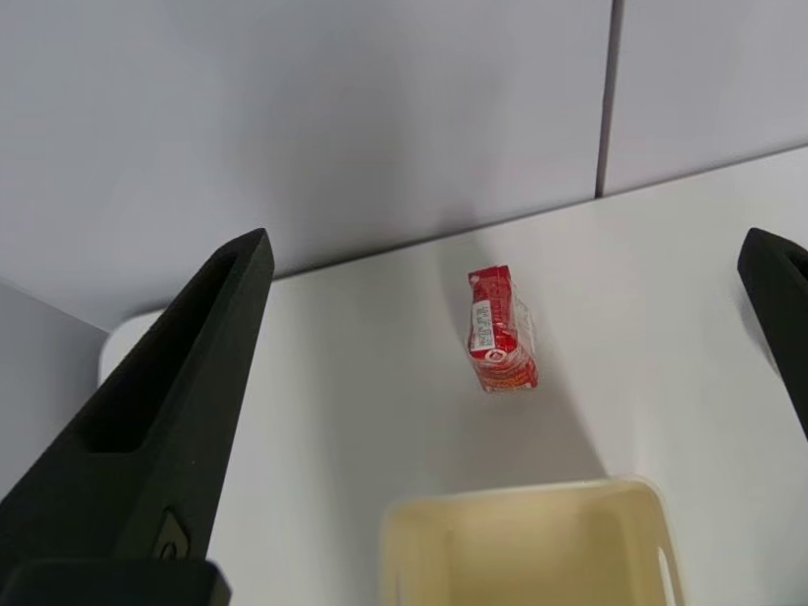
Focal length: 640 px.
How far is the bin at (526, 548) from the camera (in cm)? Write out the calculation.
Actual size ≈ 12.3 cm
Edges: (380, 549), (672, 545)
Size in pixels = √((672 - 380)² + (549 - 545)²) = 292 px
Distance from the camera = focal length · actual size / size in pixels = 640 · 12.3 / 292 = 27.0 cm
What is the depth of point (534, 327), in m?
0.43
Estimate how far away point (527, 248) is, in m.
0.45
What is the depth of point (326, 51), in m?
0.29
